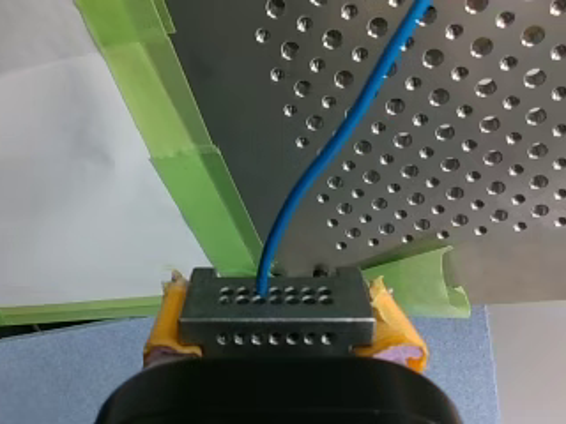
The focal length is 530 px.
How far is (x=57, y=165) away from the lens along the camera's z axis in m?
0.33

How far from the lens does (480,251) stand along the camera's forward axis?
0.32 m

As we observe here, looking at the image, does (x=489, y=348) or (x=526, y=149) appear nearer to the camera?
(x=526, y=149)

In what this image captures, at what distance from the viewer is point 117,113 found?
294 millimetres

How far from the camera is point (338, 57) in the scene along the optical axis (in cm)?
24.9

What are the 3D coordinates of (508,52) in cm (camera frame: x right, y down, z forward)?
(9.7, -6.9, 23.6)

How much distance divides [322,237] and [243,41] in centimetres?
13.4

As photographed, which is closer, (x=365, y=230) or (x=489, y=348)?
(x=365, y=230)

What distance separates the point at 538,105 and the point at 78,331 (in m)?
0.40

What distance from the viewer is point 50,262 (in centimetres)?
41.1

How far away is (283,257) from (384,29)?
0.544 feet

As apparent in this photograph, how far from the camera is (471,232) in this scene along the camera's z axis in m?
0.31

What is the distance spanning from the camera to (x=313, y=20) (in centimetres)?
24.0

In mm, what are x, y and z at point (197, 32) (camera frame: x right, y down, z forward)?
(-40, -84, 253)

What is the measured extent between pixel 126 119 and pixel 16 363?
0.31 metres

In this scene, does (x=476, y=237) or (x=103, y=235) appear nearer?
(x=476, y=237)

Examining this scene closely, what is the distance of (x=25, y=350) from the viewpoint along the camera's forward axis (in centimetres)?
47.7
